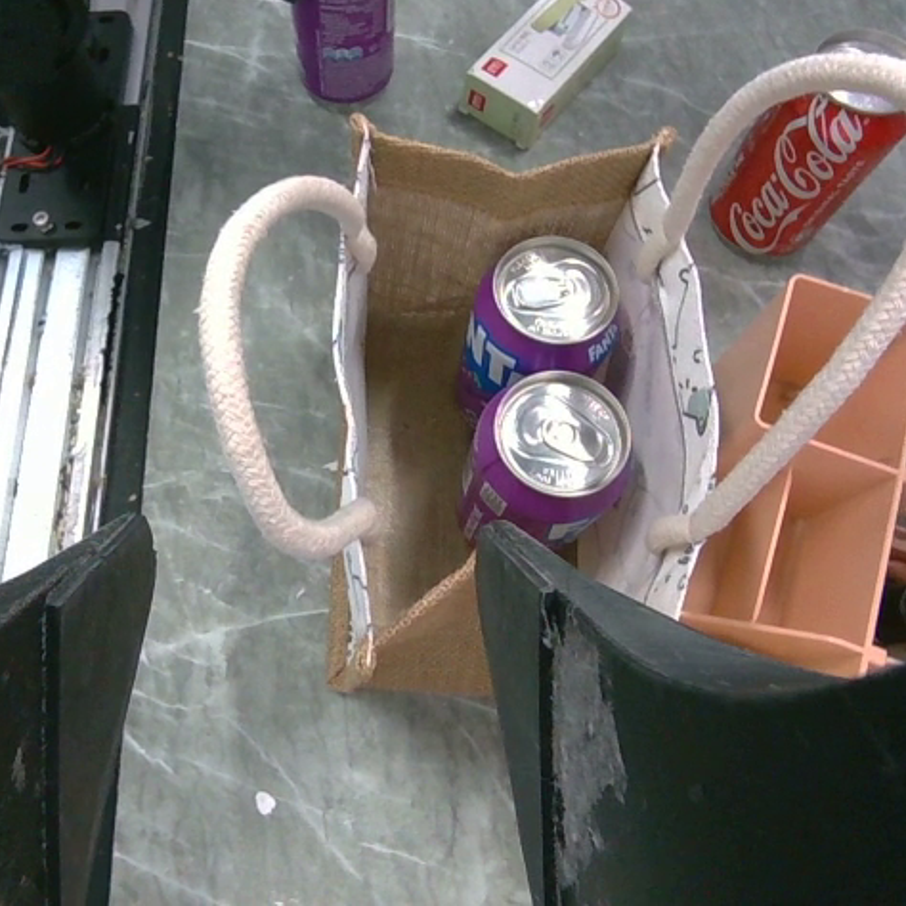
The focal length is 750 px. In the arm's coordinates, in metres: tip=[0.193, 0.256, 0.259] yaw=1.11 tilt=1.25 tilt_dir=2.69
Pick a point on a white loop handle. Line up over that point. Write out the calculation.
White loop handle: pixel (304, 538)
Where the gripper would land: (349, 610)
Error right in the picture ≈ -0.009 m
Error up in the picture ≈ 0.010 m
Picture right, in the arm's axes = (cos(yaw), sin(yaw)) = (cos(1.11), sin(1.11)) = (0.445, 0.896)
Picture up, in the arm's axes = (-sin(yaw), cos(yaw)) = (-0.896, 0.445)
Move = error right × picture right + error up × picture up = -0.009 × (0.445, 0.896) + 0.010 × (-0.896, 0.445) = (-0.013, -0.004) m
New position = tip + move = (0.193, 0.256) + (-0.013, -0.004) = (0.180, 0.252) m
Distance to move = √((-0.013)² + (-0.004)²) = 0.014 m
Lined up before moving (within 0.02 m)? 0.014 < 0.02, so yes
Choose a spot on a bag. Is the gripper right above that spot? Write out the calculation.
Bag: pixel (446, 213)
Where the gripper would land: (349, 610)
Error right in the picture ≈ 0.042 m
Error up in the picture ≈ 0.176 m
Picture right, in the arm's axes = (cos(yaw), sin(yaw)) = (cos(1.11), sin(1.11)) = (0.445, 0.896)
Picture up, in the arm's axes = (-sin(yaw), cos(yaw)) = (-0.896, 0.445)
Move = error right × picture right + error up × picture up = 0.042 × (0.445, 0.896) + 0.176 × (-0.896, 0.445) = (-0.139, 0.116) m
New position = tip + move = (0.193, 0.256) + (-0.139, 0.116) = (0.054, 0.372) m
Distance to move = √((-0.139)² + 0.116²) = 0.181 m
Lined up (within 0.02 m)? 0.181 ≥ 0.02, so no
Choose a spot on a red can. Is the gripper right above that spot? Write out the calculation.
Red can: pixel (807, 155)
Where the gripper would land: (349, 610)
Error right in the picture ≈ 0.230 m
Error up in the picture ≈ 0.234 m
Picture right, in the arm's axes = (cos(yaw), sin(yaw)) = (cos(1.11), sin(1.11)) = (0.445, 0.896)
Picture up, in the arm's axes = (-sin(yaw), cos(yaw)) = (-0.896, 0.445)
Move = error right × picture right + error up × picture up = 0.230 × (0.445, 0.896) + 0.234 × (-0.896, 0.445) = (-0.107, 0.310) m
New position = tip + move = (0.193, 0.256) + (-0.107, 0.310) = (0.086, 0.566) m
Distance to move = √((-0.107)² + 0.310²) = 0.328 m
Lined up (within 0.02 m)? 0.328 ≥ 0.02, so no
